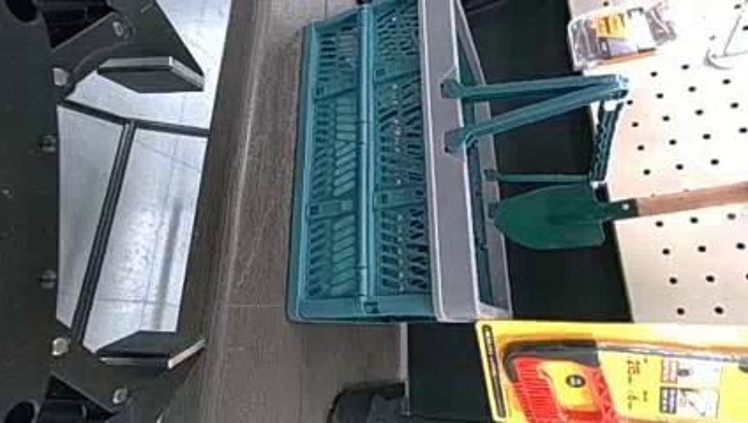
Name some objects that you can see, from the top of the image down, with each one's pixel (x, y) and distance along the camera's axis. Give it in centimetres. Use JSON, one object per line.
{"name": "green hand trowel", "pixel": [567, 215], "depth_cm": 38.7}
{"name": "teal plastic crate", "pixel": [360, 226], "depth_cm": 30.1}
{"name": "yellow tool package", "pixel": [535, 372], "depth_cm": 31.4}

